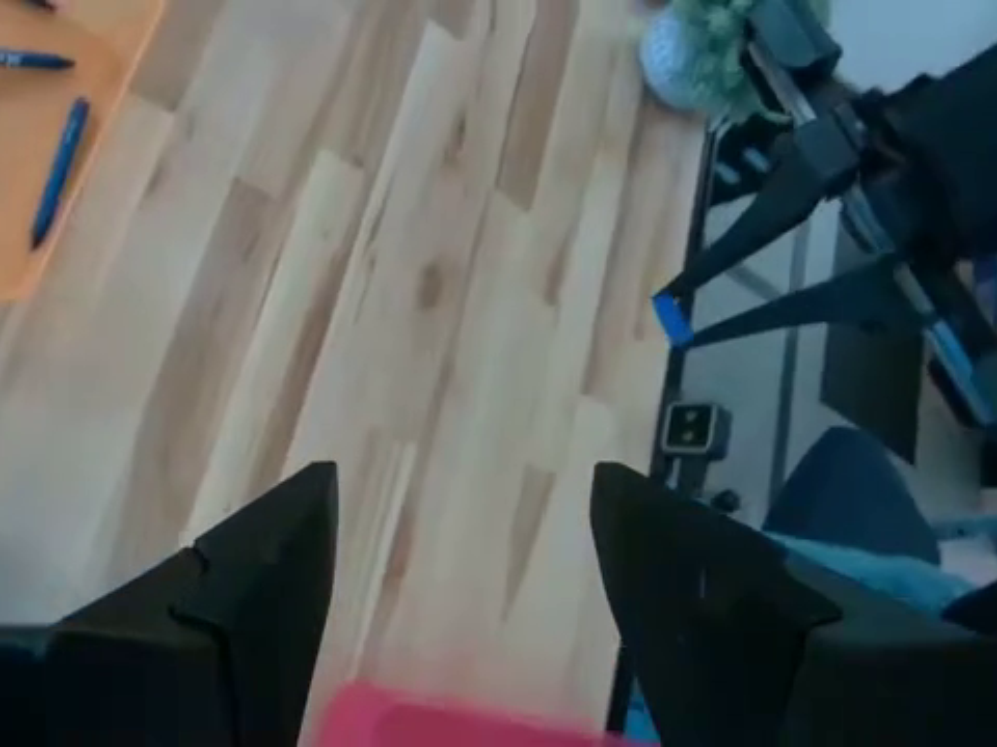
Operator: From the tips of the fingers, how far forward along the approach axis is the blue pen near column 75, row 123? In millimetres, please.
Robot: 298
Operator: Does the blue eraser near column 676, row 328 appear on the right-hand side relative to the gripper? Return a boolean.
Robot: true
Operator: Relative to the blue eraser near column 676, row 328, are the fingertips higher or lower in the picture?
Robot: lower
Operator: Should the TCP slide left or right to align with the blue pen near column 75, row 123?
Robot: left
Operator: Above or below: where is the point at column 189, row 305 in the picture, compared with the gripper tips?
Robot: above
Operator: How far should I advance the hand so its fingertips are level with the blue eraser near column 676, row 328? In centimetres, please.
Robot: 17.7
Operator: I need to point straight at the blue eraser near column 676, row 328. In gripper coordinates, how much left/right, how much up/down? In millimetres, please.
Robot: right by 99, then down by 21
